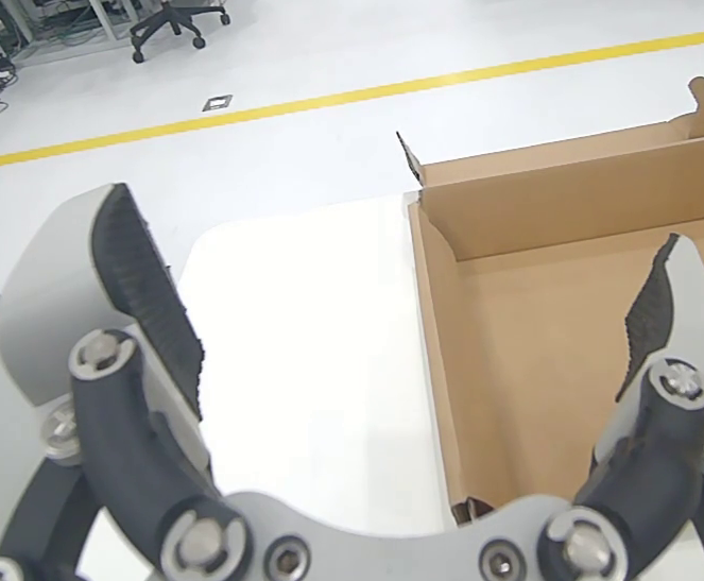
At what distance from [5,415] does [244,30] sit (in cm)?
271.1

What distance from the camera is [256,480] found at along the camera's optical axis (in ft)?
1.11

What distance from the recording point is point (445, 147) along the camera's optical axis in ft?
5.44

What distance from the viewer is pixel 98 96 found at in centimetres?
257.3

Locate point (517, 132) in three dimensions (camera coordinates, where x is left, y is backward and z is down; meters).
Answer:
(-0.558, -1.622, -0.527)

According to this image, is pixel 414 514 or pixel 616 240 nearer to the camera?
pixel 414 514

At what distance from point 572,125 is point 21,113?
2738mm

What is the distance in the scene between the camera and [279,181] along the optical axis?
173.6 cm

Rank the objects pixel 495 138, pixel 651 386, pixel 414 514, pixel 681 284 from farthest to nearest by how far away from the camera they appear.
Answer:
1. pixel 495 138
2. pixel 414 514
3. pixel 681 284
4. pixel 651 386

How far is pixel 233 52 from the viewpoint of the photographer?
255.4 cm

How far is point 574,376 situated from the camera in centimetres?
31.7

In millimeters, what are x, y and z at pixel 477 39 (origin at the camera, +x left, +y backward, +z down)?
(-556, -2095, -1112)

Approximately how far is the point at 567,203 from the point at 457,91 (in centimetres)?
165.6

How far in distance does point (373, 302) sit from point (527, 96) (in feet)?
5.37

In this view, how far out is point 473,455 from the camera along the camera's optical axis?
249 millimetres

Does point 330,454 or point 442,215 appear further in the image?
point 442,215

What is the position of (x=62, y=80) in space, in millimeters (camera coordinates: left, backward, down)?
(1656, -2815, -1182)

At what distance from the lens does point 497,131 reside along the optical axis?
1.65m

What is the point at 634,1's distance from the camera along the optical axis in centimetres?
203.1

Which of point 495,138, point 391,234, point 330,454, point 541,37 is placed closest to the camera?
point 330,454

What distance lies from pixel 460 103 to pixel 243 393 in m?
1.68

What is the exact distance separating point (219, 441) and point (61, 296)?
0.945 ft

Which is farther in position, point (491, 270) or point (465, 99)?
point (465, 99)
